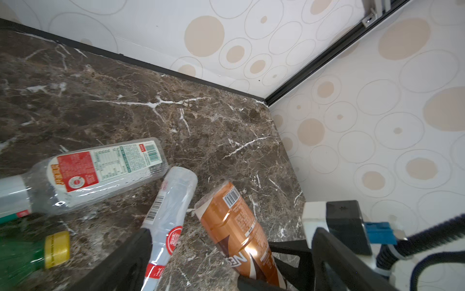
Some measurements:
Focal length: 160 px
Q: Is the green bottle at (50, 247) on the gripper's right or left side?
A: left
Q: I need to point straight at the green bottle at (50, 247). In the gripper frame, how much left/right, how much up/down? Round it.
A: 18 centimetres left / 7 centimetres down
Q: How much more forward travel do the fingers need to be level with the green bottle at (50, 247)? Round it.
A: 4 centimetres
